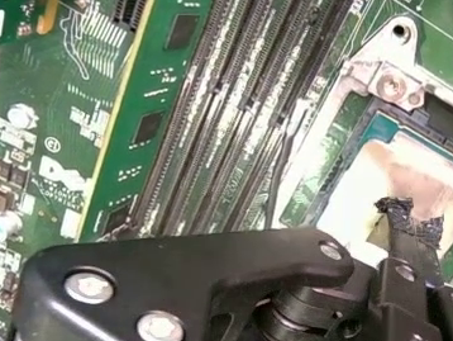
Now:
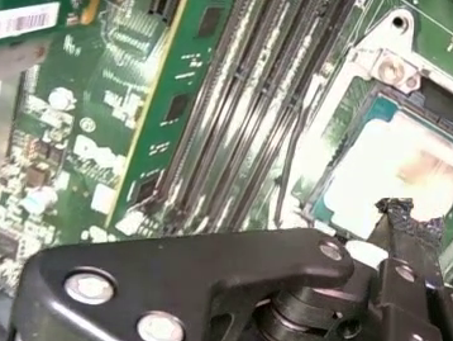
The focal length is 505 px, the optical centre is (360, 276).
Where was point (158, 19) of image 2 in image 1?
[126, 28]
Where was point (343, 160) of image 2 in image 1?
[337, 184]
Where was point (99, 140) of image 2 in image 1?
[65, 161]
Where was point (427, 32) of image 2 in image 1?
[432, 42]
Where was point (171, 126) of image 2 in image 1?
[142, 148]
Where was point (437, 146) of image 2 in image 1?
[442, 169]
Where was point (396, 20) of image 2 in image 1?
[397, 29]
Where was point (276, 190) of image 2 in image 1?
[262, 217]
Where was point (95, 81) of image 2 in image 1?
[59, 97]
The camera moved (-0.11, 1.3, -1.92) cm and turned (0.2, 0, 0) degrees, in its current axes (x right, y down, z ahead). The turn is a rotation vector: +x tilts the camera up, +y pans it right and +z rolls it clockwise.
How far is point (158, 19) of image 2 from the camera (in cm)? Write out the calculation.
Match in image 1: (126, 28)
Lens distortion: small
Without the rotation = (126, 28) rotated by (-0.2, 0, 0) degrees = (126, 30)
Shift in x = 126 − 158 = -32 px
Pixels from centre = 126 − 360 = -234 px
Depth = (focal length × move right − pixels from centre × move ahead) / shift = (505 × (-0.11) − (-234) × (-1.92)) / (-32) = (-55.55 − 449.28) / (-32) = -504.83 / (-32) = 15.8 cm
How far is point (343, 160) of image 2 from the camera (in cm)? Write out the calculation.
Match in image 1: (337, 184)
Lens distortion: small
Without the rotation = (337, 184) rotated by (-0.2, 0, 0) degrees = (337, 186)
Shift in y = 186 − 160 = 26 px
Pixels from centre = 186 − 276 = -90 px
Depth = (focal length × move down − pixels from centre × move ahead) / shift = (505 × 1.3 − (-90) × (-1.92)) / 26 = (656.5 − 172.8) / 26 = 483.7 / 26 = 18.6 cm
